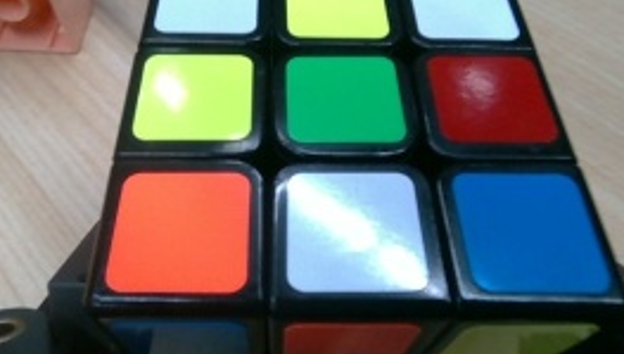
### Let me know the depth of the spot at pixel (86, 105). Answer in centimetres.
13.4 centimetres.

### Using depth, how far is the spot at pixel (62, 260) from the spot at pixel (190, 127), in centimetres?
6.8 centimetres.

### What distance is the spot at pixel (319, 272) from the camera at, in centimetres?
5.3 centimetres.

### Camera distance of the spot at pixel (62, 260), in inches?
4.4 inches.

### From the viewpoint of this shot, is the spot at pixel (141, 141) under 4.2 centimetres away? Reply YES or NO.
NO.

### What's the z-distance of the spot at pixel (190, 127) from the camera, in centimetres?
6.1 centimetres.

